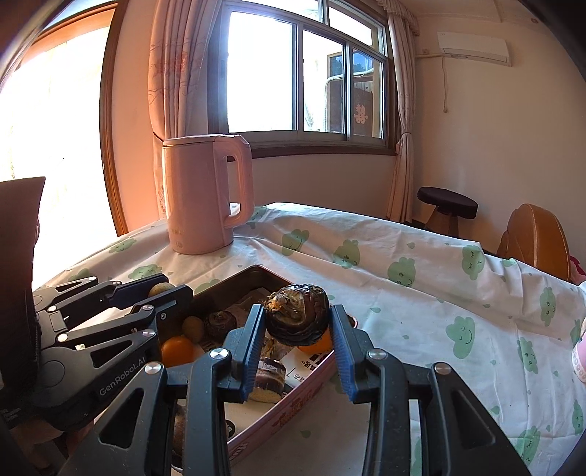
### Is pixel x=388, y=246 in front of the dark brown scaly fruit, as seen from the camera? Answer yes or no. Don't guess: give can't see it if it isn't shown.
No.

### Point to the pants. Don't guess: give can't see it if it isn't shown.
can't see it

### Depth estimate for pixel x=299, y=80, please.
114.9 cm.

